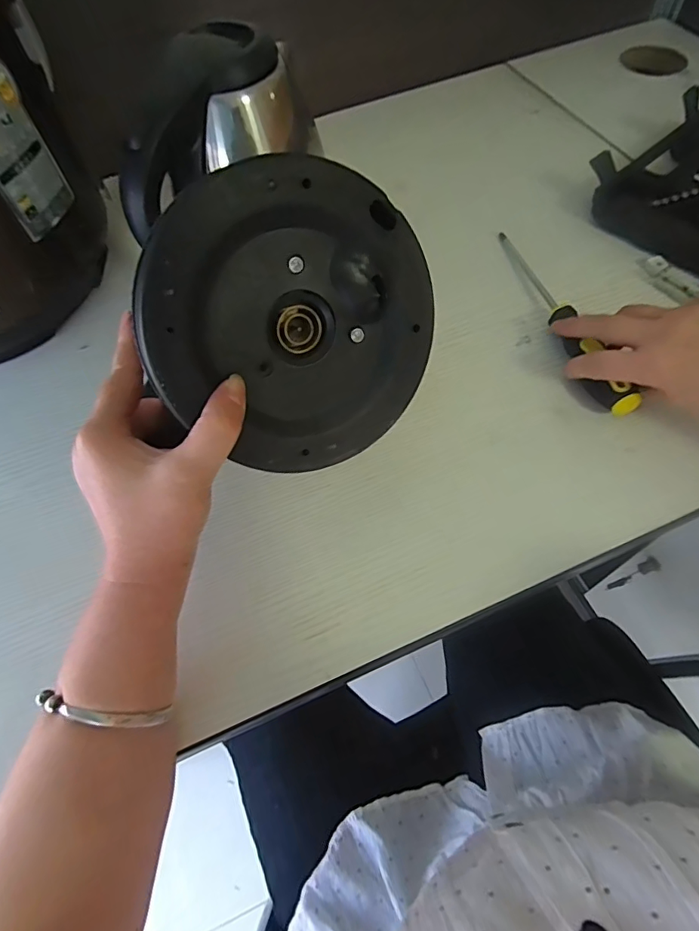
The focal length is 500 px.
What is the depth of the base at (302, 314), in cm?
25.1
